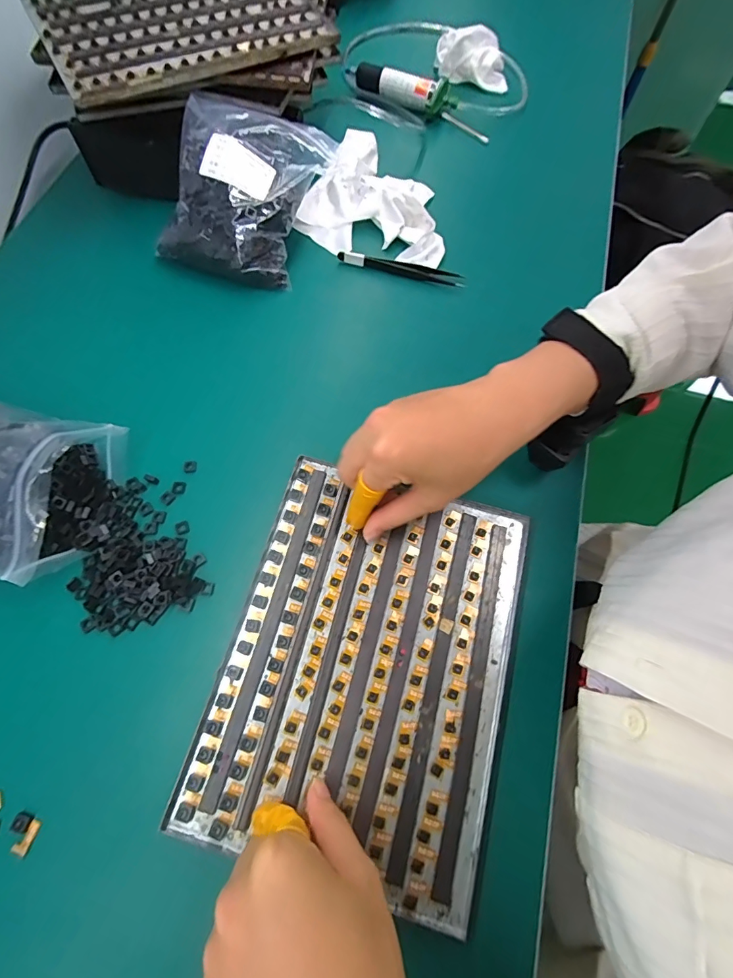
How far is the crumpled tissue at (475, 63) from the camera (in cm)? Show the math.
Edge pixels: (434, 62), (504, 63)
Real span across the line of sight ≈ 8.6 cm
Span in pixels = √((504 - 434)² + (63 - 62)²) = 70 px
Focal length ≈ 440 px
Distance = focal length × real span / span in pixels = 440 × 8.6 / 70 = 54.1 cm
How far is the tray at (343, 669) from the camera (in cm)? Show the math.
Edge pixels: (527, 523), (391, 906)
Real span across the line of sight ≈ 27.4 cm
Span in pixels = √((527 - 391)² + (906 - 523)²) = 406 px
Distance = focal length × real span / span in pixels = 440 × 27.4 / 406 = 29.7 cm
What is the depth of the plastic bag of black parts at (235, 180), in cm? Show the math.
Edge pixels: (265, 112), (210, 275)
Real span across the line of sight ≈ 16.3 cm
Span in pixels = √((265 - 210)² + (275 - 112)²) = 172 px
Distance = focal length × real span / span in pixels = 440 × 16.3 / 172 = 41.7 cm
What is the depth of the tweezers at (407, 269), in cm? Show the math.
Edge pixels: (337, 255), (462, 283)
Real span across the line of sight ≈ 12.5 cm
Span in pixels = √((462 - 337)² + (283 - 255)²) = 128 px
Distance = focal length × real span / span in pixels = 440 × 12.5 / 128 = 43.0 cm
